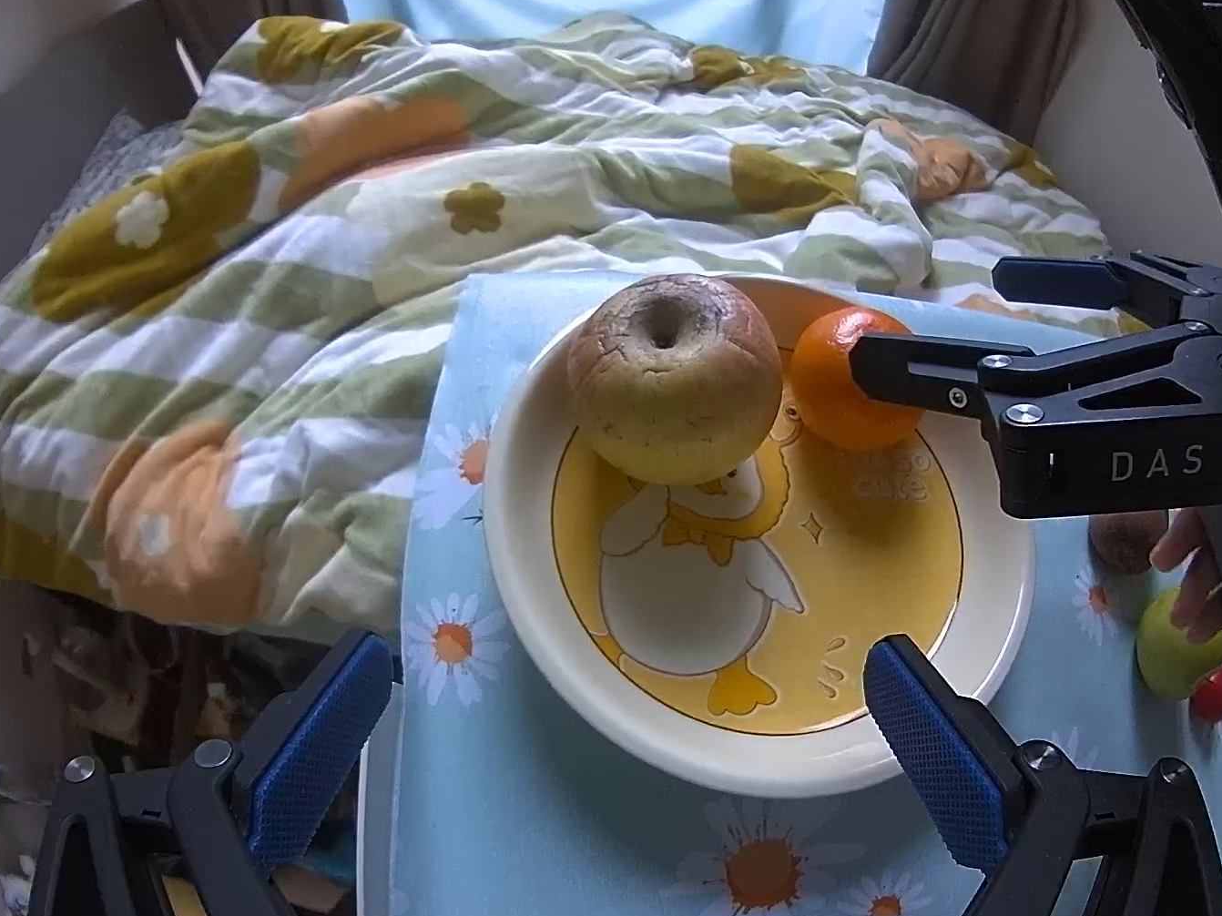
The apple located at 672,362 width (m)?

0.066 meters

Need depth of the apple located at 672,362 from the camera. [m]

0.158 meters

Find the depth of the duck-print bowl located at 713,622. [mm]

182 millimeters

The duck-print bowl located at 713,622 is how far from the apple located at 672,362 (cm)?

8.6 centimeters

